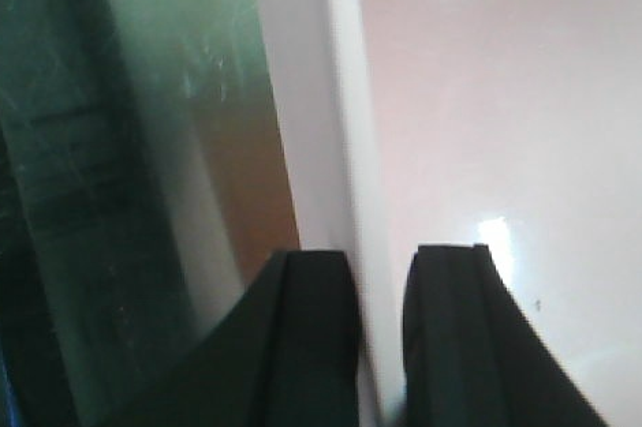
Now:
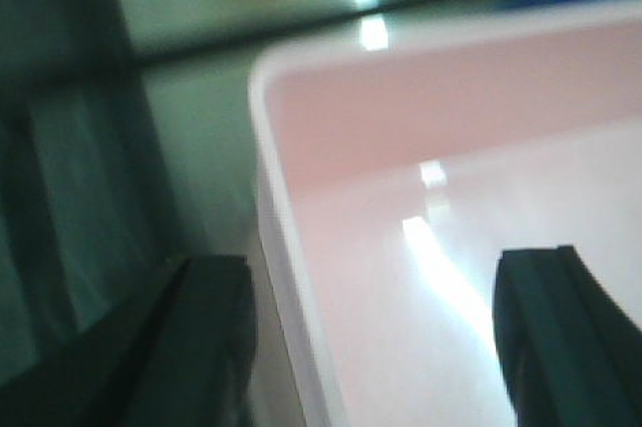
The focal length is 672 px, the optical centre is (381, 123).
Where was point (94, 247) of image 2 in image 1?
[32, 87]
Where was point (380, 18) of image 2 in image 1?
out of view
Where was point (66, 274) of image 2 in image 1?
[1, 113]
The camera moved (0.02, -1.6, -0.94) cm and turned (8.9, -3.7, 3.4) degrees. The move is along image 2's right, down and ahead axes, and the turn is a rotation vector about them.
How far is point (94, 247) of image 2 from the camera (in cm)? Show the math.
In image 1: (32, 87)
Lens distortion: small
Corrected for the turn = (32, 87) rotated by (-8.9, 3.7, -3.4) degrees = (85, 210)
Parallax in y = 210 − 247 = -37 px
Pixels from centre = 210 − 123 = 87 px
Depth = (focal length × move down − pixels from centre × move ahead) ÷ parallax = (672 × (-1.6) − 87 × (-0.94)) ÷ (-37) = (-1075.2 − (-81.78)) ÷ (-37) = -993.42 ÷ (-37) = 26.8 cm
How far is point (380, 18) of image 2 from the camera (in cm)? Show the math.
In image 1: out of view, so can't triangulate
Estimated depth ≈ 35.2 cm
